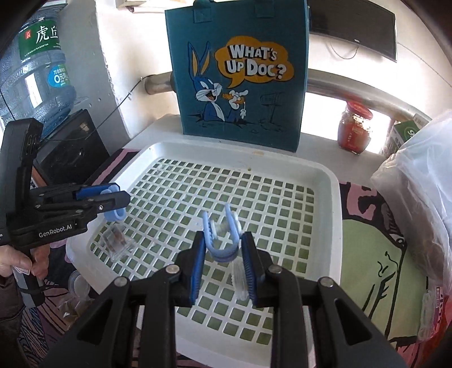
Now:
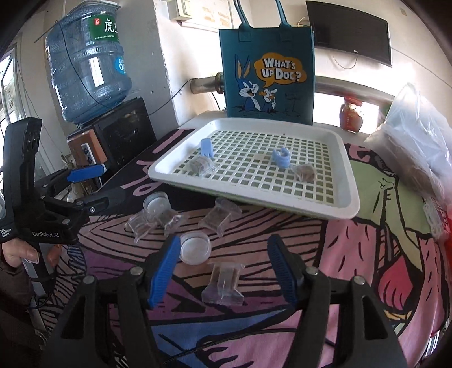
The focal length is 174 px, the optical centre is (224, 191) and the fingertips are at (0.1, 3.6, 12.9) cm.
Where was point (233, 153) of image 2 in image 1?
[170, 203]
